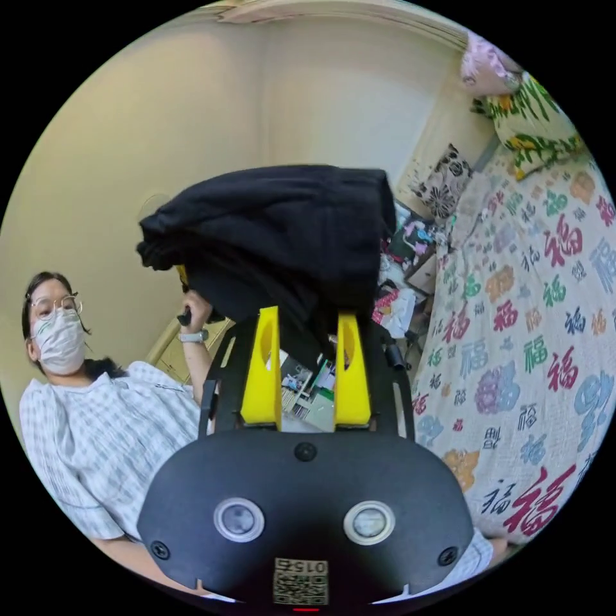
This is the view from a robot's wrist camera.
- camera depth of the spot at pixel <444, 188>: 94 centimeters.
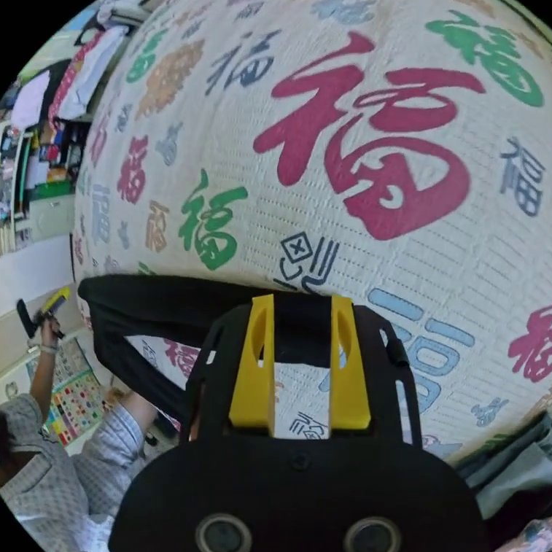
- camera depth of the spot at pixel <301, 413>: 27 centimeters.
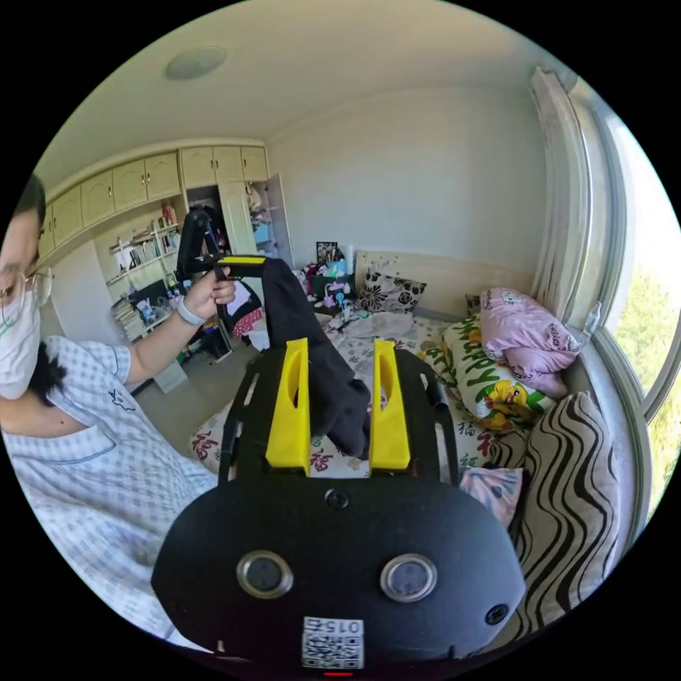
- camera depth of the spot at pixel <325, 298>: 207 centimeters.
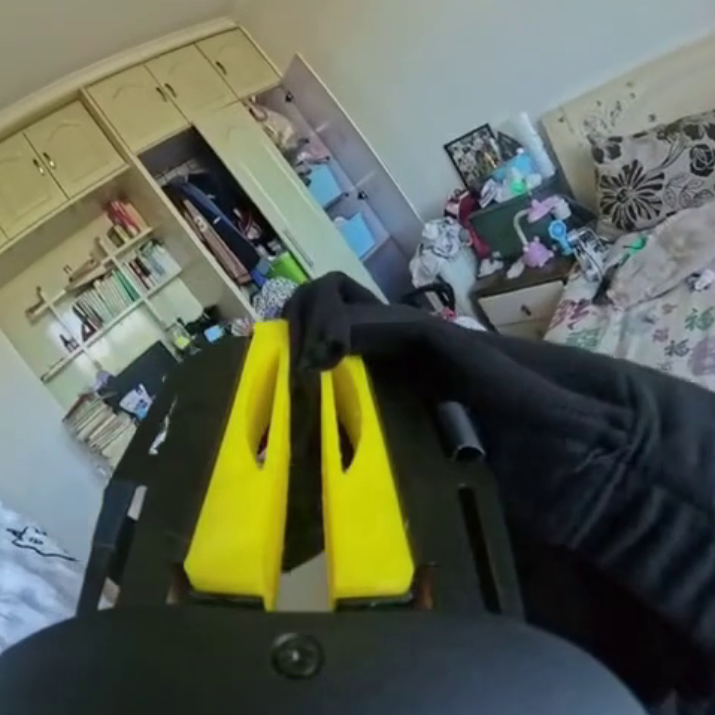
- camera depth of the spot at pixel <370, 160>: 243 centimeters.
